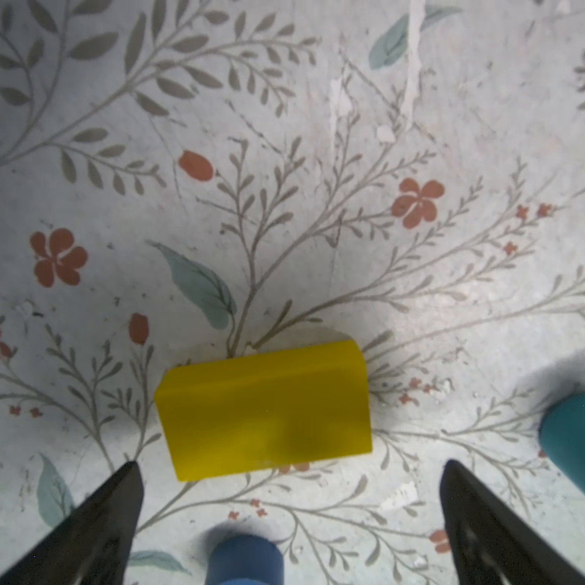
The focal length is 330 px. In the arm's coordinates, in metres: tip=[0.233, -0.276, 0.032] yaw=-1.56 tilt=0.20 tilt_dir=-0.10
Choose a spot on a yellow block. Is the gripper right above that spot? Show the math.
Yellow block: at (262, 410)
Spot straight below the gripper: (287, 466)
Gap right in the image ≈ -0.008 m
Gap up in the image ≈ 0.019 m
Image right, in the arm's axes = (cos(yaw), sin(yaw)) = (cos(-1.56), sin(-1.56)) = (0.011, -1.000)
Image up, in the arm's axes = (-sin(yaw), cos(yaw)) = (1.000, 0.011)
Move = gap right × image right + gap up × image up = -0.008 × (0.011, -1.000) + 0.019 × (1.000, 0.011) = (0.019, 0.008) m
Target = tip + move = (0.233, -0.276) + (0.019, 0.008) = (0.252, -0.268) m
Length of the move = √(0.019² + 0.008²) = 0.021 m
Lined up (within 0.02 m)? 0.021 ≥ 0.02, so no
